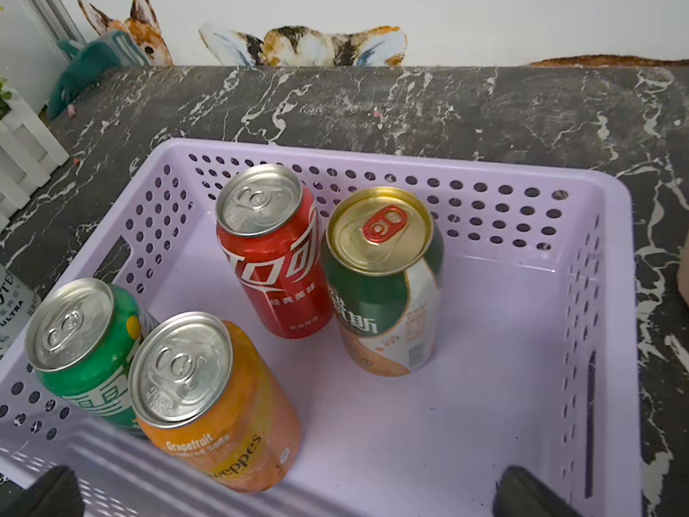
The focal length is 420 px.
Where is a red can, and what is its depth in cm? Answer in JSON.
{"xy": [270, 233], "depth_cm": 24.1}
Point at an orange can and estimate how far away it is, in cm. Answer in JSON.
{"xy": [215, 414], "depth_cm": 18.9}
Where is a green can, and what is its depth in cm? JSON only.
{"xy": [90, 325], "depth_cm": 23.6}
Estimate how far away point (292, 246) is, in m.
0.247
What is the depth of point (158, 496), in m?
0.286
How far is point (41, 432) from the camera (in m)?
0.303
